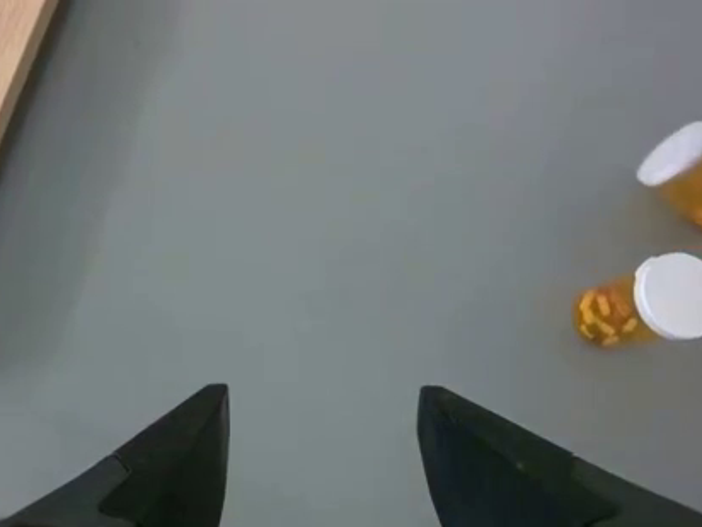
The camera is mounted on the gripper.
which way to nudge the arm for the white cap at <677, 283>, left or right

Hmm, right.

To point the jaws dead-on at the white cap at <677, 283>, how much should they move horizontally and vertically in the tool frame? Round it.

Go 20cm right and 3cm down.

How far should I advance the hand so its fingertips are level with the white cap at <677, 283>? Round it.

Something like 18cm.

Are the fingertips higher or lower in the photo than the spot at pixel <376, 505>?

The fingertips are higher in the photo.

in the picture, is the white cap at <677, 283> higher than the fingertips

Yes.

